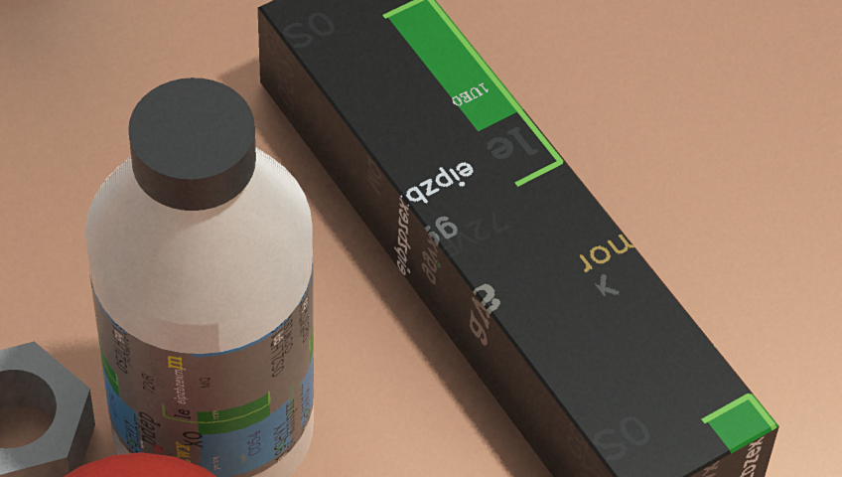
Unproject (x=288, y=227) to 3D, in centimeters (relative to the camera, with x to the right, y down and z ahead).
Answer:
(-3.3, -0.3, 64.1)

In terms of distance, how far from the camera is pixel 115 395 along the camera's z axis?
0.688 meters

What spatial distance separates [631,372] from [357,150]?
0.351 feet

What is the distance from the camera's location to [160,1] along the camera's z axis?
0.816m

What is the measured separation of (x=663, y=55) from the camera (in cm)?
81.0

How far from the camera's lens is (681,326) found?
27.90 inches

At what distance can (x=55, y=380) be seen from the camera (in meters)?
0.714

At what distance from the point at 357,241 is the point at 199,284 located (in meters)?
0.141

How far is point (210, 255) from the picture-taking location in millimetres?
628

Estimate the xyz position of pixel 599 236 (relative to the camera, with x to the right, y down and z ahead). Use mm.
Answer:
(50, -1, 725)

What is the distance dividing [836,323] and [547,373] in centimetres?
10.5

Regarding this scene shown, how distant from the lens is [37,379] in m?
0.716

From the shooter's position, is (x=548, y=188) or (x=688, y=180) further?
(x=688, y=180)

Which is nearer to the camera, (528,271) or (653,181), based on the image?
(528,271)

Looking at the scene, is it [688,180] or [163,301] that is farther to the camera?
[688,180]

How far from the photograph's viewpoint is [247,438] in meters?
0.687

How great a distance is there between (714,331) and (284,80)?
14.8cm
